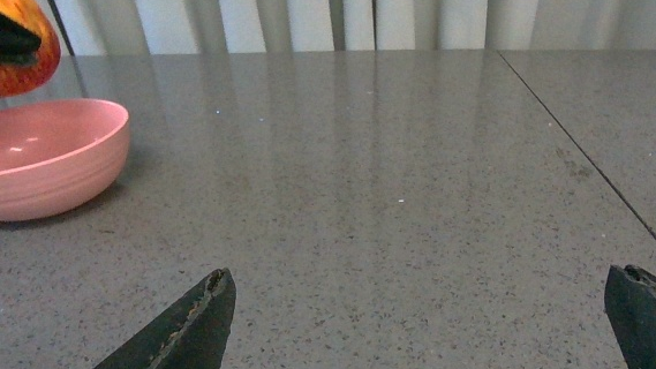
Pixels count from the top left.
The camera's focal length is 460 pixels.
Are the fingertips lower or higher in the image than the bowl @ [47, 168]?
Lower.

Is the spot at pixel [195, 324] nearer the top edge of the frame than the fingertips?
No.

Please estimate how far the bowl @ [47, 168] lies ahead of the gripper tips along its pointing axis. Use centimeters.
17.5 centimeters.

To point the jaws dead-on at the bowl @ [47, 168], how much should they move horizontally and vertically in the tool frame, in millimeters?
213 millimeters left, 71 millimeters down.

